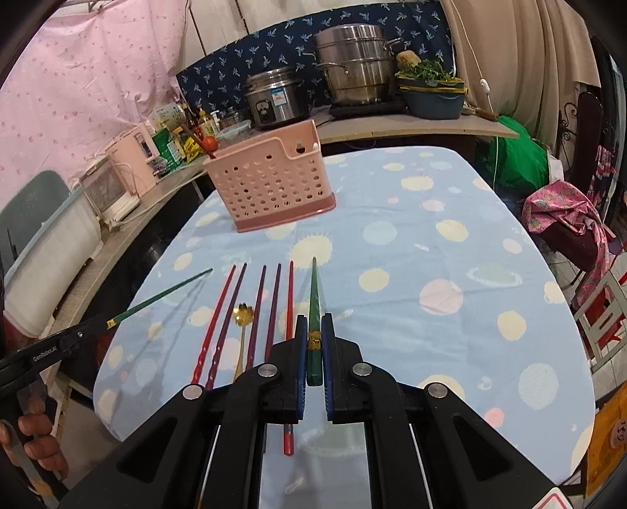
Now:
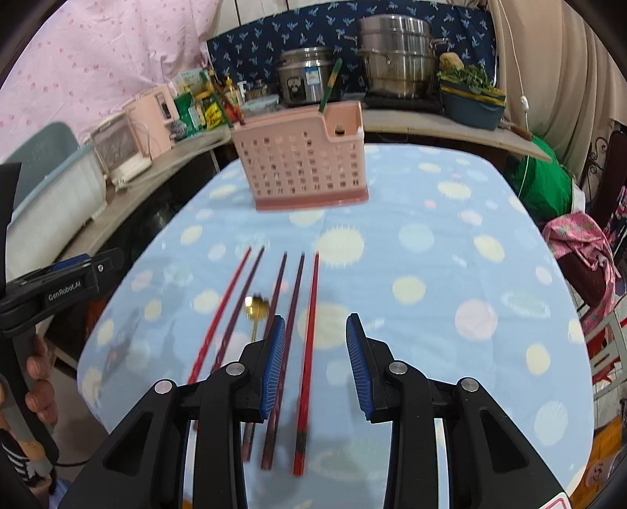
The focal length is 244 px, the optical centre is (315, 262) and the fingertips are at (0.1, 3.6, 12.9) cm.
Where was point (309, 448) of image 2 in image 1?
[296, 428]
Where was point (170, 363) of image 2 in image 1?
[175, 372]
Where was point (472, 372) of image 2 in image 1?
[441, 347]
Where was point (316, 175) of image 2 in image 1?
[284, 193]
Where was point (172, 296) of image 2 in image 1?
[171, 317]
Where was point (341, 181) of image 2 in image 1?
[307, 194]
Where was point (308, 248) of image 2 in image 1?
[284, 257]
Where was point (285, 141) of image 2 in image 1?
[252, 167]
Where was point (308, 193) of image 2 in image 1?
[280, 210]
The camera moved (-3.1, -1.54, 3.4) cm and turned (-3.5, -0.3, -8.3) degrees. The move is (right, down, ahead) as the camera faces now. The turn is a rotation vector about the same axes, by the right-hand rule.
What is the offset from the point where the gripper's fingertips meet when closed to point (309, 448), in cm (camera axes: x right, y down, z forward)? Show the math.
In image 1: (296, 428)
Lens distortion: too large to triangulate
Depth by eye ≈ 15.0 cm
Right of the camera ≈ -0.5 cm
Down from the camera ≈ 14.6 cm
From the fingertips = (right, down, depth) − fingertips = (-0.5, 14.6, 15.0) − (0.1, 3.6, 12.9) = (-0.6, 11.0, 2.1) cm
If I closed now, would that point be between the fingertips? no
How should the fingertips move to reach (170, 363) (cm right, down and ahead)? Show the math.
In image 1: (175, 372)
Lens distortion: significant, but it mostly cancels in the depth
Corrected for the turn = (175, 372) rotated by (3.5, 0.3, 8.3) degrees = (167, 334)
Shift in y = 334 − 363 = -29 px
Pixels from centre = 334 − 262 = 72 px
Depth = (focal length × move down − pixels from centre × move ahead) ÷ shift = (244 × (-1.54) − 72 × 3.4) ÷ (-29) = (-375.76 − 244.8) ÷ (-29) = -620.56 ÷ (-29) = 21.4 cm
Right of the camera ≈ -15.8 cm
Down from the camera ≈ 11.0 cm
From the fingertips = (right, down, depth) − fingertips = (-15.8, 11.0, 21.4) − (0.1, 3.6, 12.9) = (-15.9, 7.4, 8.5) cm
If I closed now, would that point be between the fingertips? no
